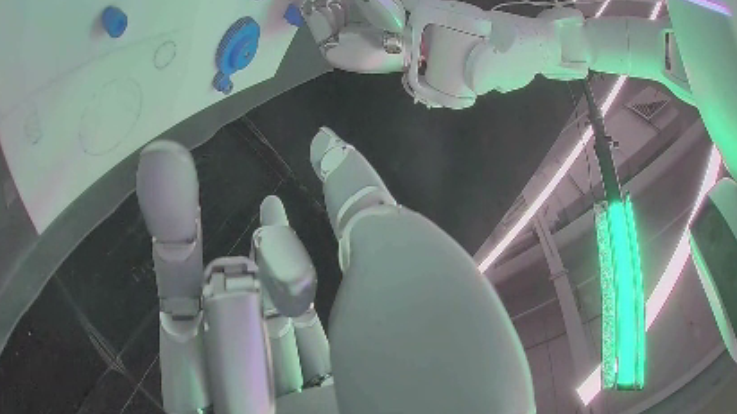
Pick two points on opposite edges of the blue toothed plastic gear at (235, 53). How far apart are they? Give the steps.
True span ≈ 7.9 cm
Edges: (217, 90), (252, 19)
Span in the image = √((252 - 217)² + (90 - 19)²) = 79 px
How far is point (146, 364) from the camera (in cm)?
51.2
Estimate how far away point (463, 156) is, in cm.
104.1
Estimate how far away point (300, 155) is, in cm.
94.2
